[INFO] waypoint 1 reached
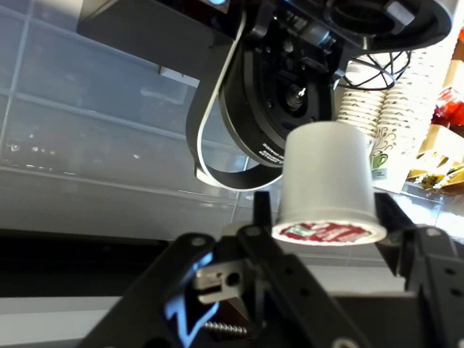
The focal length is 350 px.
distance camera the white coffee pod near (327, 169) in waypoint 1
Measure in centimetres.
roughly 14.3 centimetres
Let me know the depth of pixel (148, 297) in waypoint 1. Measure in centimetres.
roughly 9.2 centimetres
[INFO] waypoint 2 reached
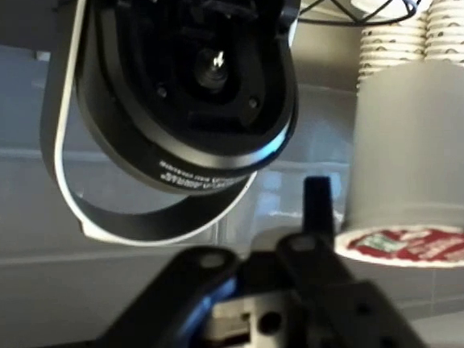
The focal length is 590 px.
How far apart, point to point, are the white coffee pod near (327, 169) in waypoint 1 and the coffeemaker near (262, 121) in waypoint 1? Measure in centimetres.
roughly 12.9 centimetres
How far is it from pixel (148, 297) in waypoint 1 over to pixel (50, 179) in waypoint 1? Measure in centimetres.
roughly 52.6 centimetres
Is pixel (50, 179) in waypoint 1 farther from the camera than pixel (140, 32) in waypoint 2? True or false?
true
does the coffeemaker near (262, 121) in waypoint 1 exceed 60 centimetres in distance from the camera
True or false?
false
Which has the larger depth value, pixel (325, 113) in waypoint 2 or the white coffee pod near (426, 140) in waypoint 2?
pixel (325, 113) in waypoint 2
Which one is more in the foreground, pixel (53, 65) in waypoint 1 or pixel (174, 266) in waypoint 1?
pixel (174, 266) in waypoint 1
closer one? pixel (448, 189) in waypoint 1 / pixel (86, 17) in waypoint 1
pixel (86, 17) in waypoint 1
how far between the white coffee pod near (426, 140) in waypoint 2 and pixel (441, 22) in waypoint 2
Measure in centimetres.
roughly 54.5 centimetres
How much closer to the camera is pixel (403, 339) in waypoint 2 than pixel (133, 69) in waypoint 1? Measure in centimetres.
49.3 centimetres
